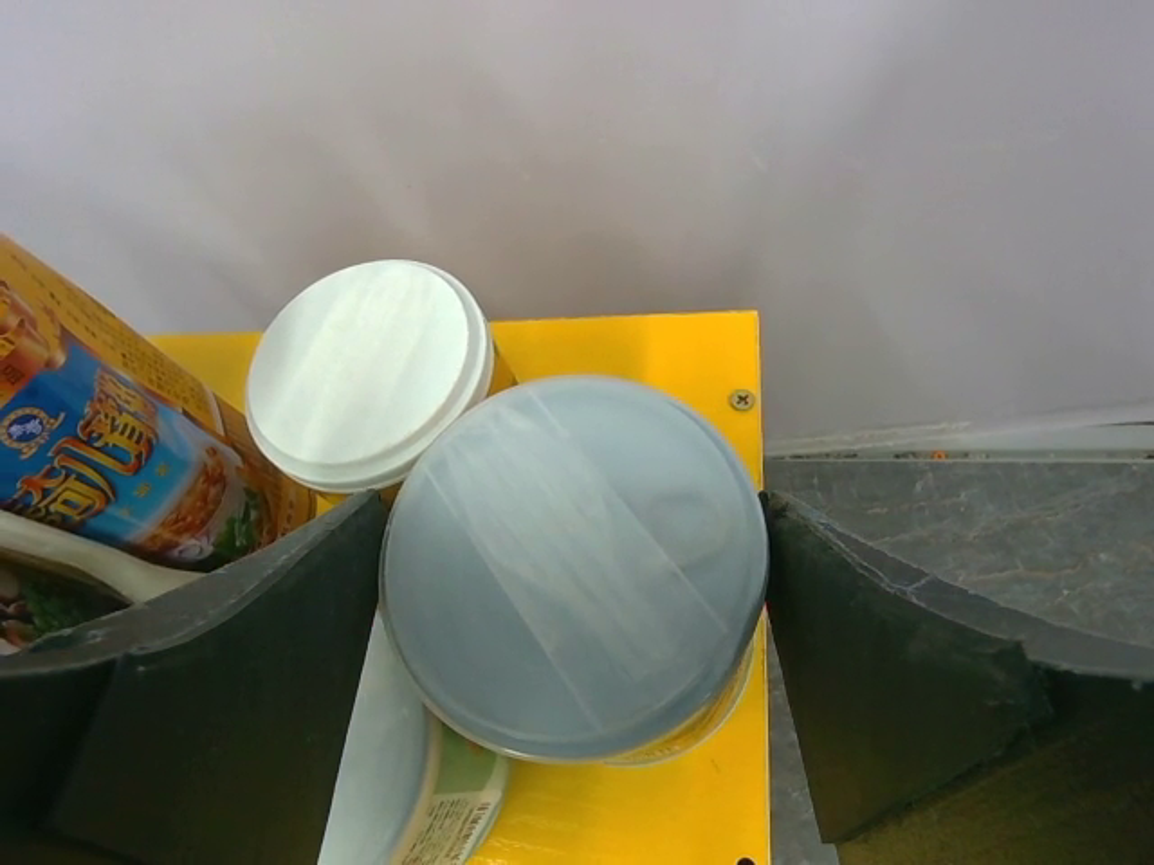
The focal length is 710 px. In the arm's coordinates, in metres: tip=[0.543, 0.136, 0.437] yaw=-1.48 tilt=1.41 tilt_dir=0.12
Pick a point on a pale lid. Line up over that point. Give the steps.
Pale lid: pixel (374, 359)
Spot straight below the gripper: (568, 514)
Error right in the picture ~ -0.050 m
Error up in the picture ~ 0.045 m
Picture right, in the arm's axes = (cos(yaw), sin(yaw)) = (cos(-1.48), sin(-1.48)) = (0.091, -0.996)
Picture up, in the arm's axes = (-sin(yaw), cos(yaw)) = (0.996, 0.091)
Move = error right * picture right + error up * picture up = -0.050 * (0.091, -0.996) + 0.045 * (0.996, 0.091) = (0.040, 0.054) m
Goal = tip + move = (0.543, 0.136) + (0.040, 0.054) = (0.583, 0.190) m
Distance to move = sqrt(0.040**2 + 0.054**2) = 0.067 m
Lined up before moving (within 0.02 m)? 0.067 >= 0.02, so no
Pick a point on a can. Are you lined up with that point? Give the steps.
Can: pixel (127, 455)
Spot straight below the gripper: (568, 514)
Error right in the picture ~ -0.106 m
Error up in the picture ~ 0.019 m
Picture right, in the arm's axes = (cos(yaw), sin(yaw)) = (cos(-1.48), sin(-1.48)) = (0.091, -0.996)
Picture up, in the arm's axes = (-sin(yaw), cos(yaw)) = (0.996, 0.091)
Move = error right * picture right + error up * picture up = -0.106 * (0.091, -0.996) + 0.019 * (0.996, 0.091) = (0.009, 0.107) m
Goal = tip + move = (0.543, 0.136) + (0.009, 0.107) = (0.552, 0.243) m
Distance to move = sqrt(0.009**2 + 0.107**2) = 0.107 m
Lined up (within 0.02 m)? 0.107 >= 0.02, so no
